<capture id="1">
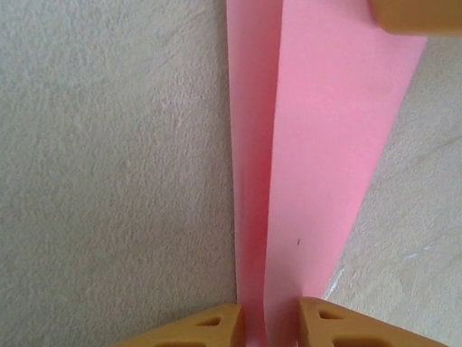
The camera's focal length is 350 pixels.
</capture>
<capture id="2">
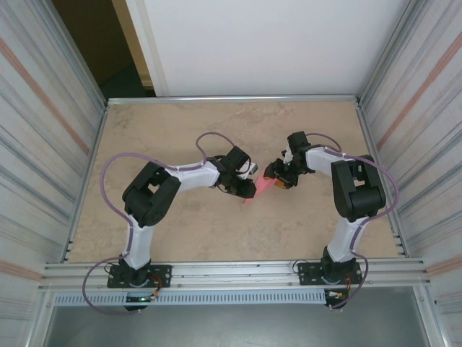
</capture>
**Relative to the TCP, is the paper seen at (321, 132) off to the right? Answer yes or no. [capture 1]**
yes

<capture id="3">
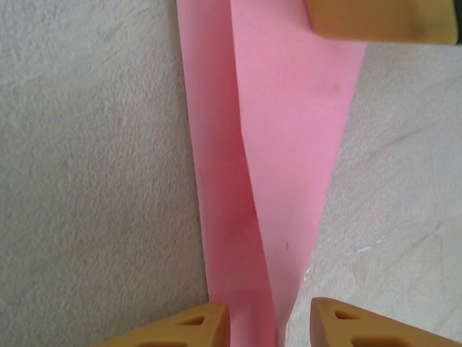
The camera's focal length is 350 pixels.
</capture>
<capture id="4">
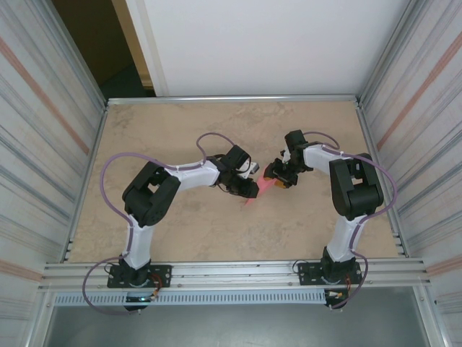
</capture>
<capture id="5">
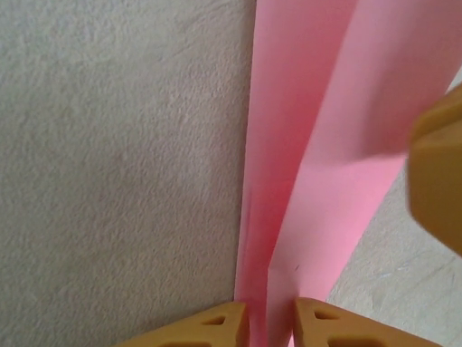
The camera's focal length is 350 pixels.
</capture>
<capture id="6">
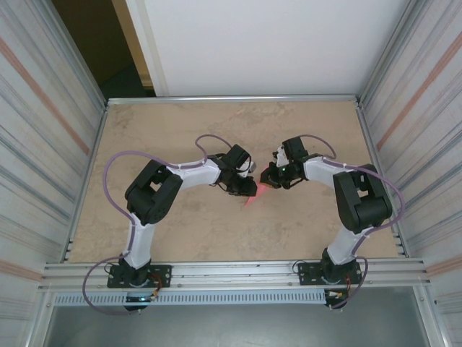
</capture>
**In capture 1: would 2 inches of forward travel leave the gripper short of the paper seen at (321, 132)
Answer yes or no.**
no

